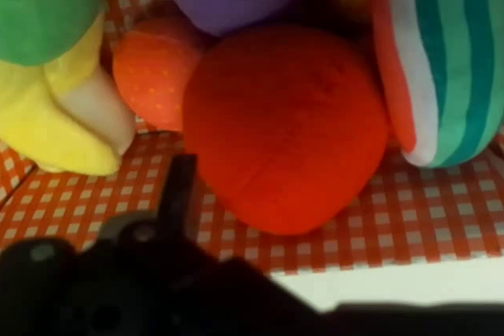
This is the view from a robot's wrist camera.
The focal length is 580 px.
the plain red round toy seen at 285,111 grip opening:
7 cm.
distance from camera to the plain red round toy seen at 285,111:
19 cm.
